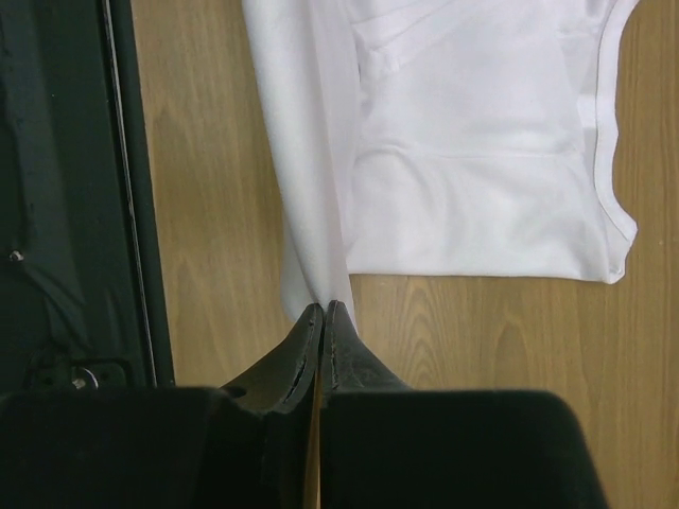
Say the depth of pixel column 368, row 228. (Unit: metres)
0.305 metres
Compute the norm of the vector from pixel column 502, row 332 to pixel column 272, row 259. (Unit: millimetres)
183 millimetres
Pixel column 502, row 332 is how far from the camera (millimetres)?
320 millimetres
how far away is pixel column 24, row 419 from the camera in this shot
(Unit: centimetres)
3.2 centimetres
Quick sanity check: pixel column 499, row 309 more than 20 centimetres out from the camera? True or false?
True
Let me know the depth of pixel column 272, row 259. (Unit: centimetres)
30.5 centimetres
